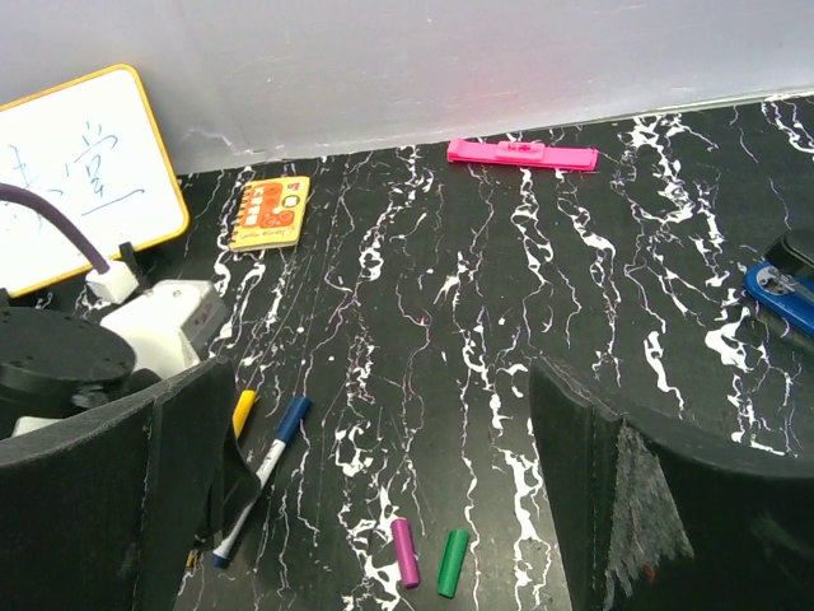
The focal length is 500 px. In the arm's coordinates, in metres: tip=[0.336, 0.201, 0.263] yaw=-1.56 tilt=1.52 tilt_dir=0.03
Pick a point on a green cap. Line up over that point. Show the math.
Green cap: at (459, 537)
Going straight down, the gripper lands at: (476, 539)
Error right in the image ≈ -0.010 m
Error up in the image ≈ -0.001 m
Image right, in the arm's axes = (cos(yaw), sin(yaw)) = (cos(-1.56), sin(-1.56)) = (0.011, -1.000)
Image up, in the arm's axes = (-sin(yaw), cos(yaw)) = (1.000, 0.011)
Move = error right * image right + error up * image up = -0.010 * (0.011, -1.000) + (-0.001) * (1.000, 0.011) = (-0.001, 0.010) m
New position = tip + move = (0.336, 0.201) + (-0.001, 0.010) = (0.335, 0.211) m
Distance to move = sqrt((-0.001)^2 + 0.010^2) = 0.010 m
Lined up already (within 0.02 m)? 0.010 < 0.02, so yes
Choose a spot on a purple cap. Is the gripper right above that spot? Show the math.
Purple cap: at (402, 537)
Going straight down, the gripper lands at: (476, 539)
Error right in the image ≈ -0.049 m
Error up in the image ≈ 0.001 m
Image right, in the arm's axes = (cos(yaw), sin(yaw)) = (cos(-1.56), sin(-1.56)) = (0.011, -1.000)
Image up, in the arm's axes = (-sin(yaw), cos(yaw)) = (1.000, 0.011)
Move = error right * image right + error up * image up = -0.049 * (0.011, -1.000) + 0.001 * (1.000, 0.011) = (0.000, 0.049) m
New position = tip + move = (0.336, 0.201) + (0.000, 0.049) = (0.336, 0.250) m
Distance to move = sqrt(0.000^2 + 0.049^2) = 0.049 m
Lined up (within 0.02 m)? 0.049 >= 0.02, so no
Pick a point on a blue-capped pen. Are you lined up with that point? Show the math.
Blue-capped pen: at (298, 406)
Going straight down, the gripper lands at: (476, 539)
Error right in the image ≈ -0.138 m
Error up in the image ≈ 0.108 m
Image right, in the arm's axes = (cos(yaw), sin(yaw)) = (cos(-1.56), sin(-1.56)) = (0.011, -1.000)
Image up, in the arm's axes = (-sin(yaw), cos(yaw)) = (1.000, 0.011)
Move = error right * image right + error up * image up = -0.138 * (0.011, -1.000) + 0.108 * (1.000, 0.011) = (0.106, 0.139) m
New position = tip + move = (0.336, 0.201) + (0.106, 0.139) = (0.442, 0.340) m
Distance to move = sqrt(0.106^2 + 0.139^2) = 0.175 m
Lined up (within 0.02 m)? 0.175 >= 0.02, so no
